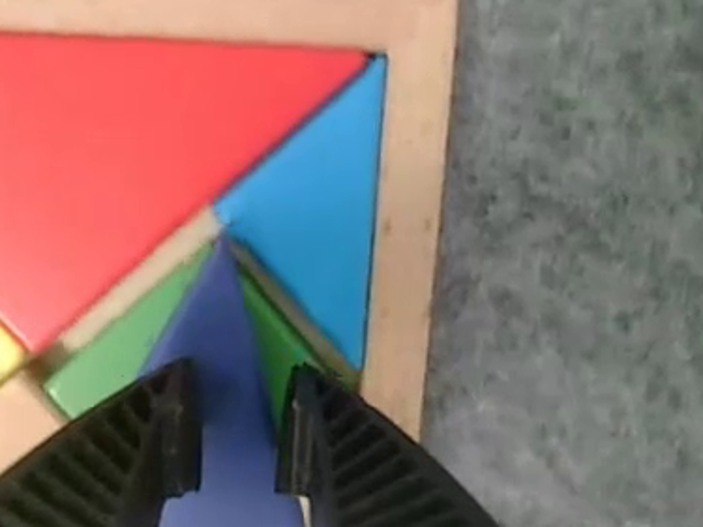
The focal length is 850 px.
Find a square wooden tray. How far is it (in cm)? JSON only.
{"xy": [413, 182], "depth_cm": 13.0}
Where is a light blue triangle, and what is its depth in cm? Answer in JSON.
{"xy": [319, 229], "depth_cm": 13.3}
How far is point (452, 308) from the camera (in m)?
0.13
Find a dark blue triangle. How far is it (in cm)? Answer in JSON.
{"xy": [216, 323], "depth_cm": 13.3}
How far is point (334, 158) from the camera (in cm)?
13.1
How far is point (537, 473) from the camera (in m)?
0.14
